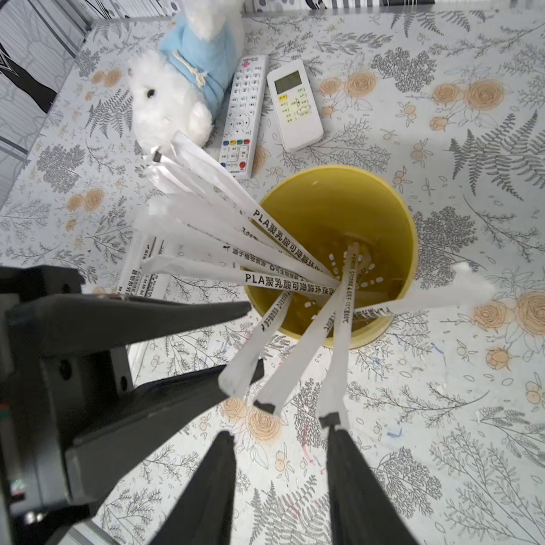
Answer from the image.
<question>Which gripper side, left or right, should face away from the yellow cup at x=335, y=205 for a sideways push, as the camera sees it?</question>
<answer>left</answer>
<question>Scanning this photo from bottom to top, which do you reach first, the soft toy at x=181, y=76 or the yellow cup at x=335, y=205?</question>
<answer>the yellow cup</answer>
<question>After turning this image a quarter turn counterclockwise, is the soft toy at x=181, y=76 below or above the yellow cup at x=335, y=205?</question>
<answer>below</answer>
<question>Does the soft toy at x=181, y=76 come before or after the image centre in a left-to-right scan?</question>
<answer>before</answer>
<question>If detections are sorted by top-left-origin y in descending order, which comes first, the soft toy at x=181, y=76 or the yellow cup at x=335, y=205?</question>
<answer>the yellow cup</answer>
